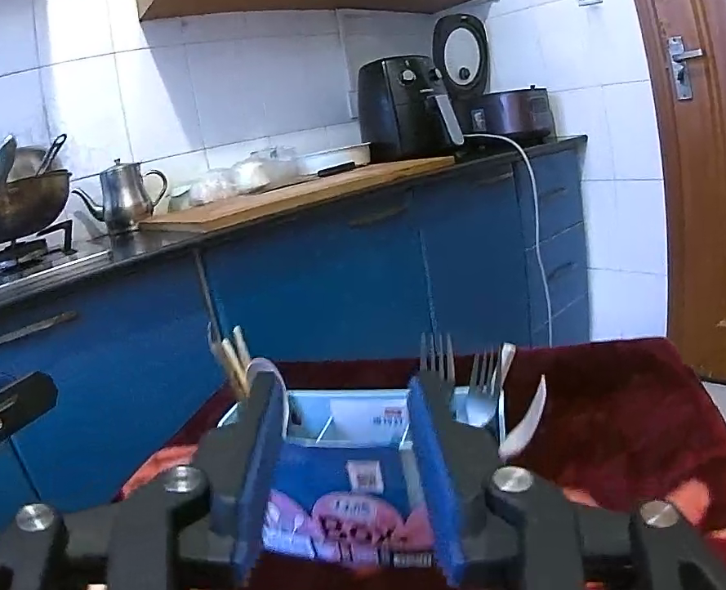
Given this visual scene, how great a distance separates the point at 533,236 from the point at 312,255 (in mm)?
719

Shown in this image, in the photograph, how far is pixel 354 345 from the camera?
0.961 meters

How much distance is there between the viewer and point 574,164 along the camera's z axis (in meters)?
1.434

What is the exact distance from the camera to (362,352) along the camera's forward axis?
0.977 m

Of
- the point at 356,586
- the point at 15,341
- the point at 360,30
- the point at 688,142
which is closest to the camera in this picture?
the point at 356,586

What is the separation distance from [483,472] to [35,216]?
861mm

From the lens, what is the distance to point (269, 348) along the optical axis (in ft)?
2.761

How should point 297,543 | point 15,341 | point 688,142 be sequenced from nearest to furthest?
point 297,543
point 15,341
point 688,142

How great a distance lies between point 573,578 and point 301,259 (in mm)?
819

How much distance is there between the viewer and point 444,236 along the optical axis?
1.086 m

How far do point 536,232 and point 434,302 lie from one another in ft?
1.430

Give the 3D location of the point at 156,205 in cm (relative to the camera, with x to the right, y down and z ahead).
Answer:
(-48.1, -20.4, 108.3)

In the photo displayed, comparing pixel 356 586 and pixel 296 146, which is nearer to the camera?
pixel 356 586

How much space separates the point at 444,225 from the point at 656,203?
0.752 m

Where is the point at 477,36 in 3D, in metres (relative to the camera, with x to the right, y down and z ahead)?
(0.392, -0.857, 1.487)

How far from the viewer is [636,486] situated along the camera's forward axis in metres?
0.334

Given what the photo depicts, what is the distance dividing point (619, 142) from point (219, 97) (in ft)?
3.860

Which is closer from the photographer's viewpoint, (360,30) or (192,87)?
(192,87)

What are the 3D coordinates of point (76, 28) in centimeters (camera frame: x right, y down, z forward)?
(-69.9, -64.1, 94.8)

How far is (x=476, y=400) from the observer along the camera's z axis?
32.5cm

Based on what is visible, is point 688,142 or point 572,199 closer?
point 688,142

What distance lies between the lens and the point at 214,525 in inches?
2.92

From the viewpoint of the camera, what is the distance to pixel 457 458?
0.296 ft
